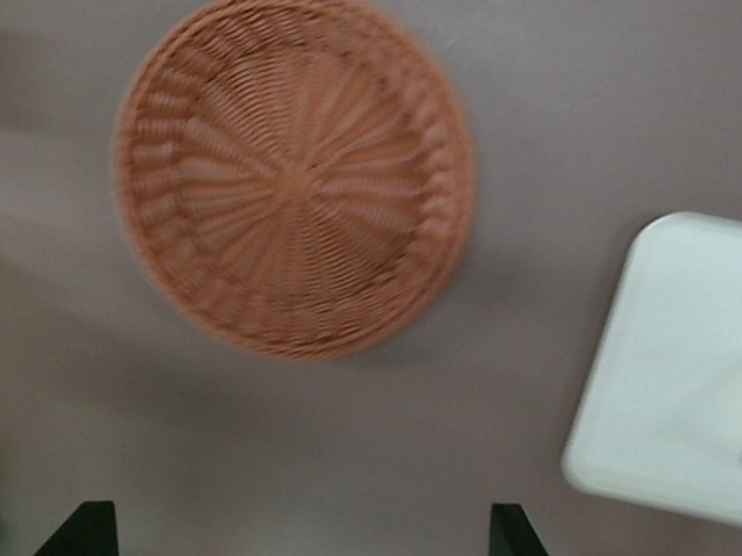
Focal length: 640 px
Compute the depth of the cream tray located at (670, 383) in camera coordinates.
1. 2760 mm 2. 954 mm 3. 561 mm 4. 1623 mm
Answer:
3
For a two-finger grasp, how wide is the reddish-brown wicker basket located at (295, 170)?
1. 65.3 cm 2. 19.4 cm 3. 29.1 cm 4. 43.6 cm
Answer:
3
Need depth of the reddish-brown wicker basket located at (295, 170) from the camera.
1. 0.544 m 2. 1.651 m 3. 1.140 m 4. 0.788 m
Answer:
1
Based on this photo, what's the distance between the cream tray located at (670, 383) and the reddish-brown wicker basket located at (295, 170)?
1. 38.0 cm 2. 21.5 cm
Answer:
1
